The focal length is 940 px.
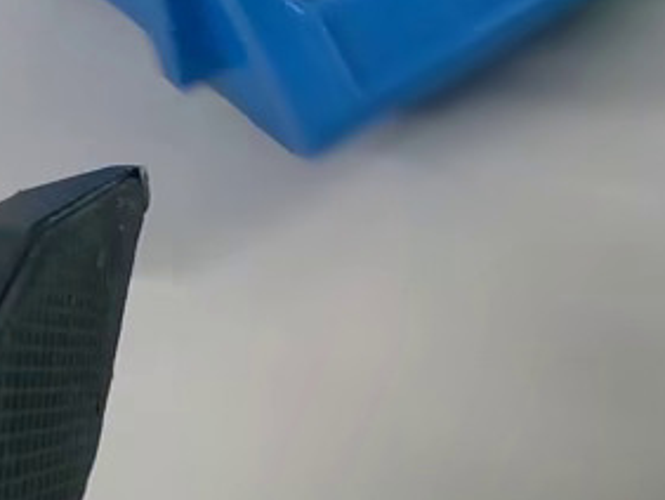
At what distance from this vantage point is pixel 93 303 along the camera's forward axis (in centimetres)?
8.8

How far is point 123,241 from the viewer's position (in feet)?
0.320

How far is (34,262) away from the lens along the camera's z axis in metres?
0.074

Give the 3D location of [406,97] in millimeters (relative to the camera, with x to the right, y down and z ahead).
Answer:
(16, -32, 193)

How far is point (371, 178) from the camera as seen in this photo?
8.39 inches

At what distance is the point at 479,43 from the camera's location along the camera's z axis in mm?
195

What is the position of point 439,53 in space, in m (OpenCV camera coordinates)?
(0.023, -0.042, 0.192)

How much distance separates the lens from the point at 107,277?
9.2cm

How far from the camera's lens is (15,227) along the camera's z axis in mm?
78

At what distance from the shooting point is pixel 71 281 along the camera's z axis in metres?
0.082

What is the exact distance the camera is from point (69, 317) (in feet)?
0.267
